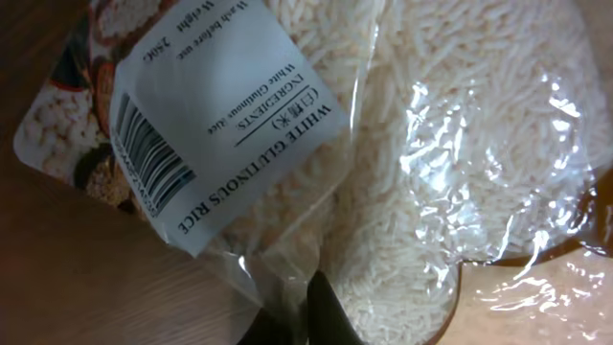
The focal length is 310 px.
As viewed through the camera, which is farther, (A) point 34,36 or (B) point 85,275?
(B) point 85,275

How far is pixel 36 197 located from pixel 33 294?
4.6 cm

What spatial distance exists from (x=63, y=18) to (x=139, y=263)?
0.292 feet

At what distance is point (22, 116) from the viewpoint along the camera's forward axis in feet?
0.368

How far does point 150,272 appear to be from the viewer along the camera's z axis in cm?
12.0

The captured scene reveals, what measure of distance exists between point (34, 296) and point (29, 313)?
0.39 inches

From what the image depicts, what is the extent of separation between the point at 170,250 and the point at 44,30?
0.086m

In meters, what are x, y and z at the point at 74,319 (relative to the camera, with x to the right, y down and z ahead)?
(-0.098, 0.063, 0.132)

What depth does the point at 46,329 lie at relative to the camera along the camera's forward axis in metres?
0.135

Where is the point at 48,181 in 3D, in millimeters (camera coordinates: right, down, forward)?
(-97, 4, 117)

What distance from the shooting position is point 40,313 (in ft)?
0.439

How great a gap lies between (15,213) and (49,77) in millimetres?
60

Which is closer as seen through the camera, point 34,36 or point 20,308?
point 34,36

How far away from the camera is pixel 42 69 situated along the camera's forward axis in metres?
0.106

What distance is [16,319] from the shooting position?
0.137 m

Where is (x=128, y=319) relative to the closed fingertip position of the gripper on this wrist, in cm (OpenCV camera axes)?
(-7.2, 2.6, 3.2)

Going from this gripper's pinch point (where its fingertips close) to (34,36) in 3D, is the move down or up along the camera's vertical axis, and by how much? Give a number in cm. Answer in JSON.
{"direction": "up", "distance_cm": 8.1}

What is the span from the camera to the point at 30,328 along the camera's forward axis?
13.7 centimetres

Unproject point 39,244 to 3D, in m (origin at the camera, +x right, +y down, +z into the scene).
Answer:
(-0.107, 0.030, 0.125)

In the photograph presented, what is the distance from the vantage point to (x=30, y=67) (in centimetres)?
10.7

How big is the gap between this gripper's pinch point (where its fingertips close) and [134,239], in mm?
69

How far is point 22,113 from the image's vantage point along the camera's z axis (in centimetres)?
11.2

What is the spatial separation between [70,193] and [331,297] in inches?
4.20
